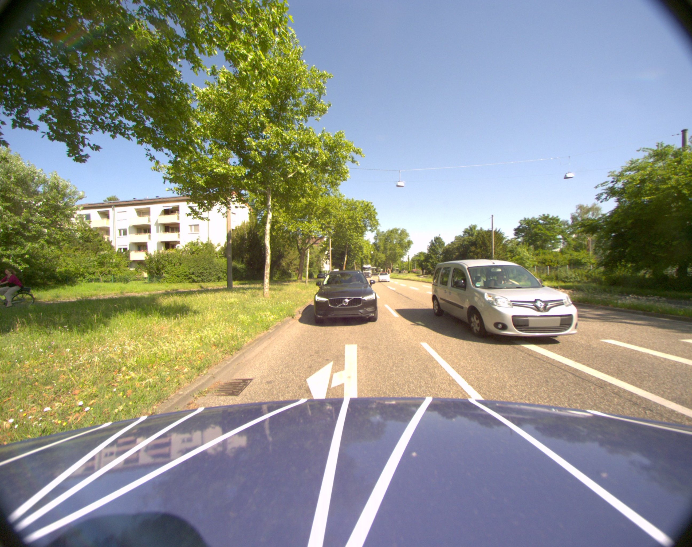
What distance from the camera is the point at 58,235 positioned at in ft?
50.5

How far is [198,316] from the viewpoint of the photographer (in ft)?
25.9

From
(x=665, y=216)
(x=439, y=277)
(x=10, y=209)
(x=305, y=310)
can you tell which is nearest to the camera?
(x=439, y=277)

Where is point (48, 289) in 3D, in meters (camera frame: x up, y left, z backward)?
(-0.96, 21.58, -17.58)

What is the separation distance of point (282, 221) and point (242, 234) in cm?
1874

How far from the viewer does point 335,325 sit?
7.72 m

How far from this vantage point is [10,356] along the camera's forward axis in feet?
14.4

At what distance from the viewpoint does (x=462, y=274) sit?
6.30 metres

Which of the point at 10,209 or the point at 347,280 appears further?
the point at 10,209

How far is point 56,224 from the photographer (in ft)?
56.4

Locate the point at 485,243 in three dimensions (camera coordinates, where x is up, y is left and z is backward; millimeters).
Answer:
(6181, -25907, -45657)

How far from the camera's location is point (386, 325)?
24.3 ft

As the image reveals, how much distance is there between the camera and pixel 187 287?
894 inches

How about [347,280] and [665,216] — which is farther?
[665,216]

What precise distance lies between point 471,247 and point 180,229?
4935 cm

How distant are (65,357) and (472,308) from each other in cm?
809

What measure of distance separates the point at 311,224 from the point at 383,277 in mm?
17475

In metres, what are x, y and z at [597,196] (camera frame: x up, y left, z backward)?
(5.85, -18.45, -17.92)

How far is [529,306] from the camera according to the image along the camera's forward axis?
4.74 meters

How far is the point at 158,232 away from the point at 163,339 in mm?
41801

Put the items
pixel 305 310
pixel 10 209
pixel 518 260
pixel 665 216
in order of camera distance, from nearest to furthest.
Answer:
1. pixel 305 310
2. pixel 665 216
3. pixel 10 209
4. pixel 518 260

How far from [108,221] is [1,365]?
4992 centimetres

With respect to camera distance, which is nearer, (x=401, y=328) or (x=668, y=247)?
(x=401, y=328)
